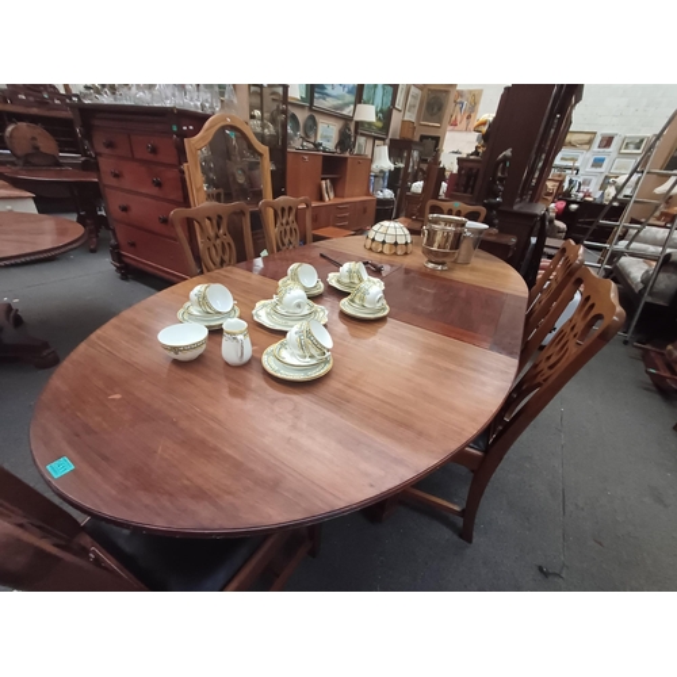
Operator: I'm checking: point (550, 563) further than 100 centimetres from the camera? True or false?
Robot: true
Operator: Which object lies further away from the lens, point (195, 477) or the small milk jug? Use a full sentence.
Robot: Of point (195, 477) and the small milk jug, the more distant from the viewpoint is the small milk jug.
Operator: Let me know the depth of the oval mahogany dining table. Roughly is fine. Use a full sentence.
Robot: The oval mahogany dining table appears at a camera distance of 76 centimetres.
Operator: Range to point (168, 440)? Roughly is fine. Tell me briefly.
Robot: The distance from the camera to point (168, 440) is 71 centimetres.
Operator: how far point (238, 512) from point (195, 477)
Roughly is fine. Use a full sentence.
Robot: Measured in 3D, the distance from point (238, 512) to point (195, 477) is 10 centimetres.
